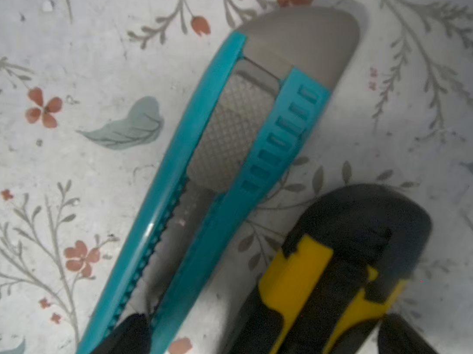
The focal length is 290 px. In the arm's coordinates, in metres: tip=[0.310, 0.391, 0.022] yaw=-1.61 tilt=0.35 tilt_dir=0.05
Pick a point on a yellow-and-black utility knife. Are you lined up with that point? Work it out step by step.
Yellow-and-black utility knife: pixel (330, 285)
Where the gripper would land: (262, 330)
Gap right in the image ≈ 0.020 m
Gap up in the image ≈ 0.019 m
Image right, in the arm's axes = (cos(yaw), sin(yaw)) = (cos(-1.61), sin(-1.61)) = (-0.039, -0.999)
Image up, in the arm's axes = (-sin(yaw), cos(yaw)) = (0.999, -0.039)
Move = gap right × image right + gap up × image up = 0.020 × (-0.039, -0.999) + 0.019 × (0.999, -0.039) = (0.018, -0.021) m
Target = tip + move = (0.310, 0.391) + (0.018, -0.021) = (0.328, 0.370) m
Length of the move = √(0.018² + (-0.021)²) = 0.028 m
Lined up (within 0.02 m)? 0.028 ≥ 0.02, so no
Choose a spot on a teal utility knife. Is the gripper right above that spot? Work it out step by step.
Teal utility knife: pixel (273, 74)
Where the gripper would land: (262, 330)
Gap right in the image ≈ 0.003 m
Gap up in the image ≈ 0.075 m
Image right, in the arm's axes = (cos(yaw), sin(yaw)) = (cos(-1.61), sin(-1.61)) = (-0.039, -0.999)
Image up, in the arm's axes = (-sin(yaw), cos(yaw)) = (0.999, -0.039)
Move = gap right × image right + gap up × image up = 0.003 × (-0.039, -0.999) + 0.075 × (0.999, -0.039) = (0.075, -0.006) m
Target = tip + move = (0.310, 0.391) + (0.075, -0.006) = (0.385, 0.385) m
Length of the move = √(0.075² + (-0.006)²) = 0.075 m
Lined up (within 0.02 m)? 0.075 ≥ 0.02, so no
